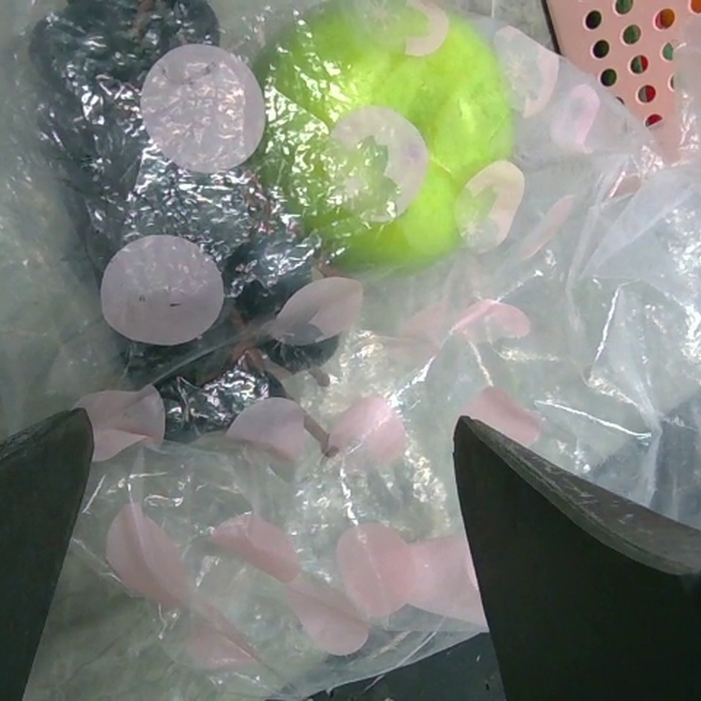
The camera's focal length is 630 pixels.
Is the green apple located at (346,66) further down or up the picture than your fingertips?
Up
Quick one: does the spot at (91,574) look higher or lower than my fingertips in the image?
Lower
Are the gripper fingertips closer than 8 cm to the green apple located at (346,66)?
No
